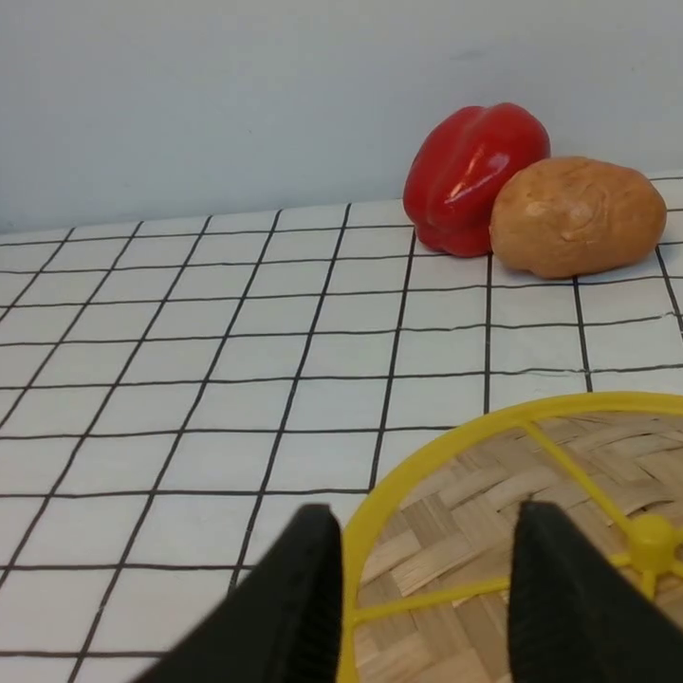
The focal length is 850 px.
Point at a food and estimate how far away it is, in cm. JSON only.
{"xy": [579, 210], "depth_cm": 41.5}
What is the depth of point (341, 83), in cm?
51.1
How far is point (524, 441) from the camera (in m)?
0.33
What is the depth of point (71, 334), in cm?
45.7
